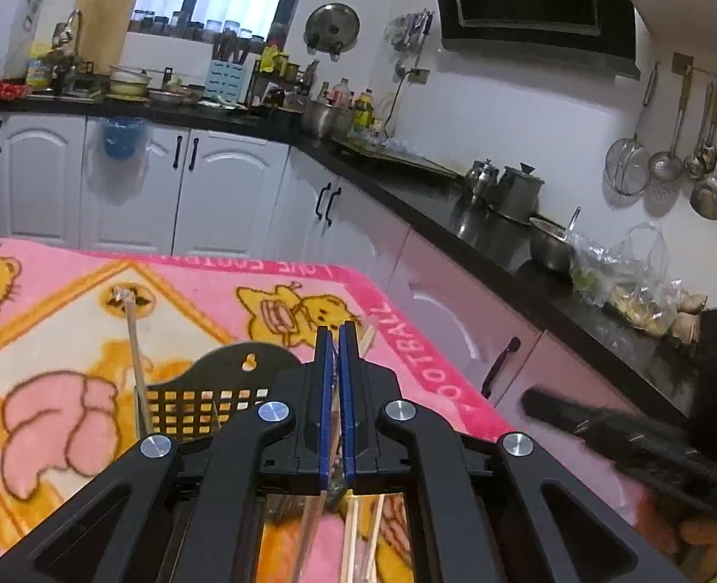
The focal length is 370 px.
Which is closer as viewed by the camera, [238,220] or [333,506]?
[333,506]

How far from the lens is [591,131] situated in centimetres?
90.7

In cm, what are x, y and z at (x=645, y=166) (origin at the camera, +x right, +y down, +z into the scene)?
(79.5, -30.6, 75.3)

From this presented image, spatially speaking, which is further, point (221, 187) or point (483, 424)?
point (221, 187)

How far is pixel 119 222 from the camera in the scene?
4.047 ft

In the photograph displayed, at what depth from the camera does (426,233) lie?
2.464 ft

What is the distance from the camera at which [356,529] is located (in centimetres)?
30.8

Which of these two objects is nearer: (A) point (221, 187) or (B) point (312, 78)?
(A) point (221, 187)

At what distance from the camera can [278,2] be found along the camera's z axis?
1.541 meters

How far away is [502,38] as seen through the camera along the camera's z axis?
103.9 cm

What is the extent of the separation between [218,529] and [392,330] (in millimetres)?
618

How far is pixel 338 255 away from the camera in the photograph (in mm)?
1085

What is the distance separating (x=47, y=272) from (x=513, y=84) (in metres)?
1.476

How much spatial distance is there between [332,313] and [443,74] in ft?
4.434

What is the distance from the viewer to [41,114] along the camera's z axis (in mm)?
852

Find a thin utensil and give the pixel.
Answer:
[315,525]

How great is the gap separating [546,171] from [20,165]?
1.871m

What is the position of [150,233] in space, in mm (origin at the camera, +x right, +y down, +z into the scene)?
(-835, -219, 1324)
